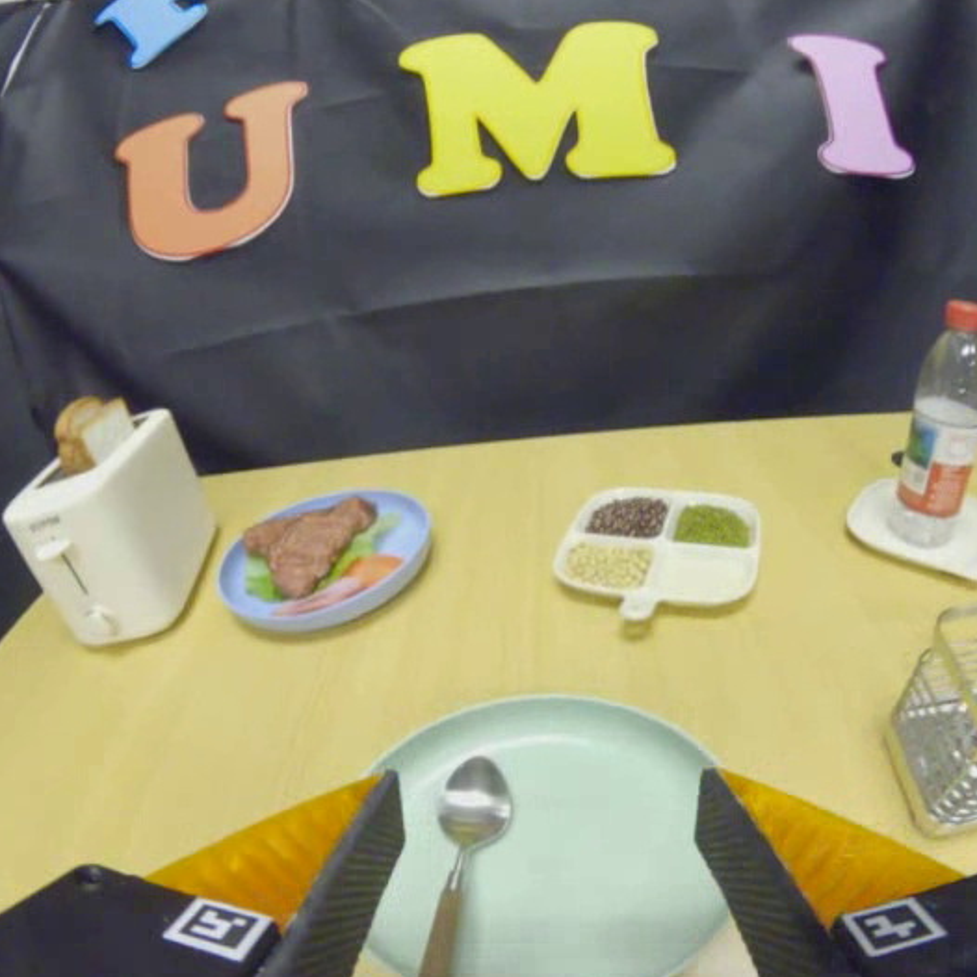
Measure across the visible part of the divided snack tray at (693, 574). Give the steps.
Actual size ≈ 16.0 cm
Edges: (556, 554), (758, 554)
Size in the image = 758 - 556 = 202 px
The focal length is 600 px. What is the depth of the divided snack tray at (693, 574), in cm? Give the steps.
Depth = focal length * actual size / size in the image = 600 * 16.0 / 202 = 47.5 cm
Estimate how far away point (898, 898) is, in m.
0.071
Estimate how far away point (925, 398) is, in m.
0.394
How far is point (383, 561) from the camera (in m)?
0.476
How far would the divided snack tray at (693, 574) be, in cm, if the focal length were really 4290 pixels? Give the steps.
Depth = focal length * actual size / size in the image = 4290 * 16.0 / 202 = 339.8 cm
